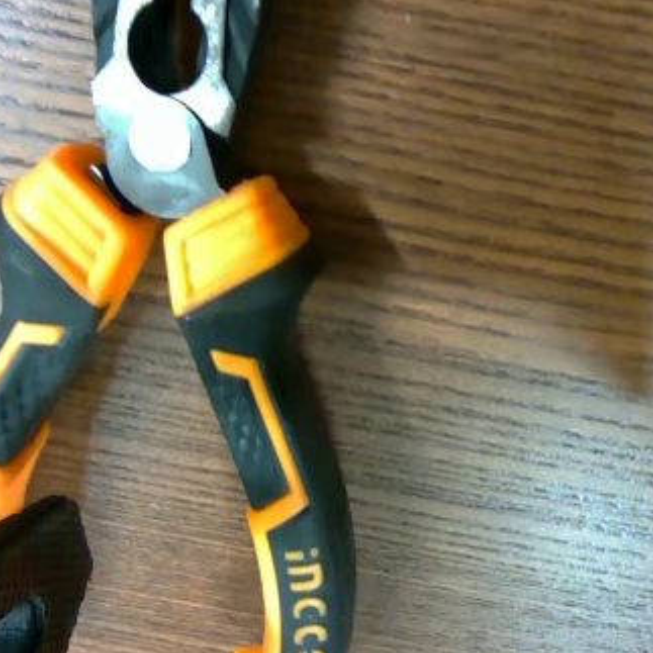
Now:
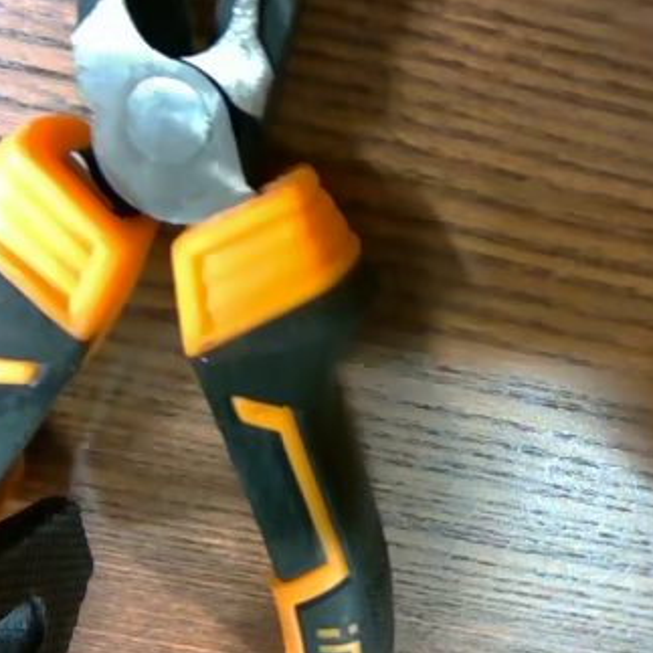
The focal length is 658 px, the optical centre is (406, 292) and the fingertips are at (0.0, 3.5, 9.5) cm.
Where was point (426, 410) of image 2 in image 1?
[378, 379]
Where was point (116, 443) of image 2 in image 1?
[124, 413]
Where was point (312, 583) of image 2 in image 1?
[279, 511]
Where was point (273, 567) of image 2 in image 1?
[249, 501]
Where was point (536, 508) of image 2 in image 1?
[478, 466]
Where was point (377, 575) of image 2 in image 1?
[336, 511]
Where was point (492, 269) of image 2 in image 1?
[422, 257]
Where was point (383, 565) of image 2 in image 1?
[341, 504]
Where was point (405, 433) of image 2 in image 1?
[361, 399]
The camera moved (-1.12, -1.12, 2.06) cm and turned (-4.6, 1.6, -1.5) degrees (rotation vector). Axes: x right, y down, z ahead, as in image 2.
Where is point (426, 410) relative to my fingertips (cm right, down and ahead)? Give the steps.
Same point in image 1: (378, 379)
Lens distortion: small
With the camera's turn undone = (378, 379) rotated by (4.6, -1.6, 1.5) degrees = (358, 325)
Shift in y = 325 - 410 = -85 px
Pixels from centre = 325 - 292 = 33 px
Depth = (focal length * move down - pixels from centre * move ahead) / shift = (658 * (-1.12) - 33 * 2.06) / (-85) = (-736.96 - 67.98) / (-85) = -804.94 / (-85) = 9.5 cm
Right of the camera = (x - centre x) * depth / focal length = (426 - 406) * 9.5 / 658 = 0.3 cm
Down from the camera = (y - centre y) * depth / focal length = (410 - 292) * 9.5 / 658 = 1.7 cm
Offset = (right, down, depth) - fingertips = (0.3, 1.7, 9.5) - (0.0, 3.5, 9.5) = (0.3, -1.8, 0.0) cm
If I closed now, would that point be between the fingertips? maybe
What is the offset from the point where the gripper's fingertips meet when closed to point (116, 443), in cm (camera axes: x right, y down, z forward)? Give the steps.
Same point in image 1: (124, 413)
Lens distortion: small
With the camera's turn undone = (124, 413) rotated by (4.6, -1.6, 1.5) degrees = (103, 353)
Shift in y = 353 - 443 = -90 px
Pixels from centre = 353 - 292 = 61 px
Depth = (focal length * move down - pixels from centre * move ahead) / shift = (658 * (-1.12) - 61 * 2.06) / (-90) = (-736.96 - 125.66) / (-90) = -862.62 / (-90) = 9.6 cm
Right of the camera = (x - centre x) * depth / focal length = (116 - 406) * 9.6 / 658 = -4.2 cm
Down from the camera = (y - centre y) * depth / focal length = (443 - 292) * 9.6 / 658 = 2.2 cm
Offset = (right, down, depth) - fingertips = (-4.2, 2.2, 9.6) - (0.0, 3.5, 9.5) = (-4.2, -1.3, 0.1) cm
If I closed now, would that point be between the fingertips? maybe
